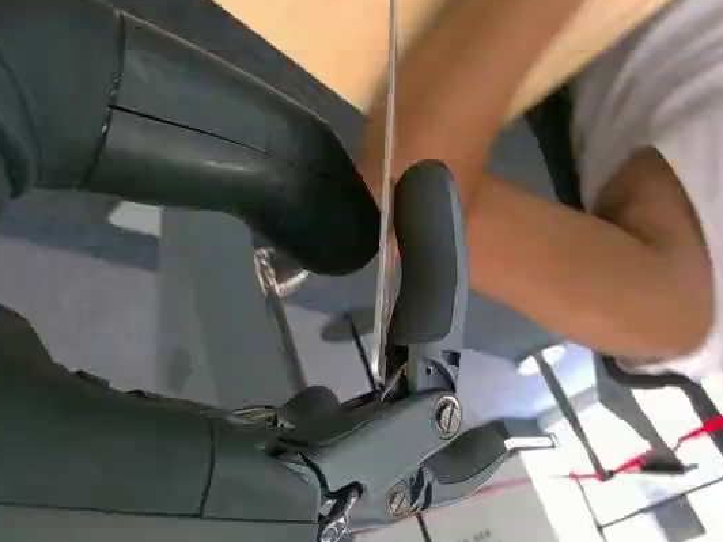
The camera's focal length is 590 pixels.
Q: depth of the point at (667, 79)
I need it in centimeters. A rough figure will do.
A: 57 cm.
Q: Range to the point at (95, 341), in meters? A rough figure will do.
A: 1.96 m.
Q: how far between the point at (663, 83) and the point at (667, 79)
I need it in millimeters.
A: 5 mm.
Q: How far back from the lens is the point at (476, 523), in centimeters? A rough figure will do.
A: 463 cm.
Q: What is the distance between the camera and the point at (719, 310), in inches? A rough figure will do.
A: 21 in.
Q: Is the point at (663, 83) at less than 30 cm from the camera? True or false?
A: False.
